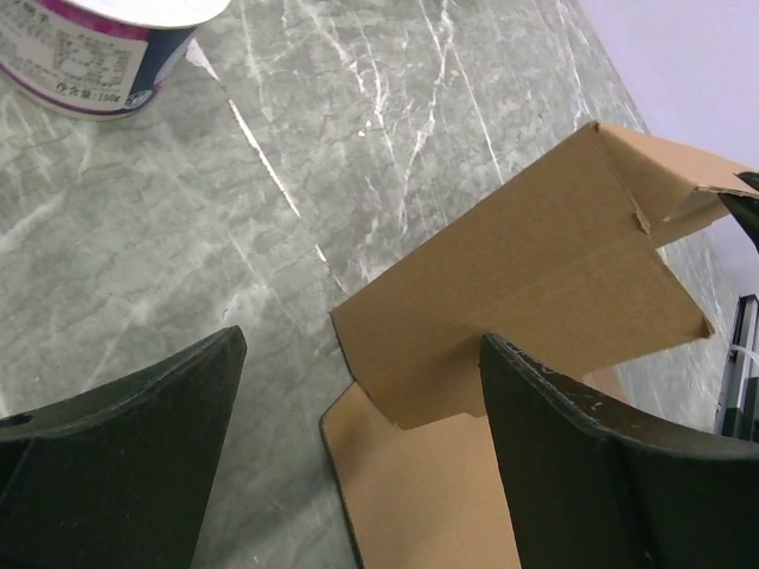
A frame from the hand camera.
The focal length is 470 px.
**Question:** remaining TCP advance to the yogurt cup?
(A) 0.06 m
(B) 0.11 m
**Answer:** A

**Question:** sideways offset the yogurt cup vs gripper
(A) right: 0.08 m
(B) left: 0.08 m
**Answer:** B

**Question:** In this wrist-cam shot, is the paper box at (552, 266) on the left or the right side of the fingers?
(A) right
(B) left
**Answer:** A

